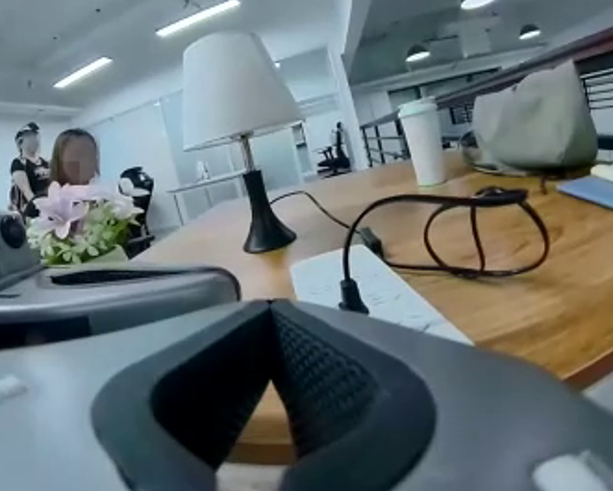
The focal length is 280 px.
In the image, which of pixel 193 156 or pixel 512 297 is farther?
pixel 193 156

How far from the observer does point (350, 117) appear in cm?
388.5

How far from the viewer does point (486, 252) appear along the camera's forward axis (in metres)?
0.29

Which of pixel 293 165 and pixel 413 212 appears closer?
pixel 413 212

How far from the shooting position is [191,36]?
3426mm

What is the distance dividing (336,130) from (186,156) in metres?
2.79

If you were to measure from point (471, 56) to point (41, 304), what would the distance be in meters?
7.03

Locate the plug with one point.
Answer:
(345, 295)

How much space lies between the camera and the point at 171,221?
440.2 centimetres

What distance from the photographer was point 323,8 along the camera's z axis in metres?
3.12

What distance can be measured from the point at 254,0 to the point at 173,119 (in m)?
2.38

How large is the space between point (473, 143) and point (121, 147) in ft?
17.80

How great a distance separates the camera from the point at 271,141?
3993mm

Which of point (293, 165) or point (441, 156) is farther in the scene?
point (293, 165)

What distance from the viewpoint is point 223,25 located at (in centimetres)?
330.4

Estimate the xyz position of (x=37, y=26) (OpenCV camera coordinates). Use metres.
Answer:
(-3.951, -2.904, 2.116)

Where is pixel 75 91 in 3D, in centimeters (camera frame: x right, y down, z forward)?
(-458.5, -275.7, 381.2)

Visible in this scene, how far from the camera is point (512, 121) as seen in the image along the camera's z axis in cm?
45.3
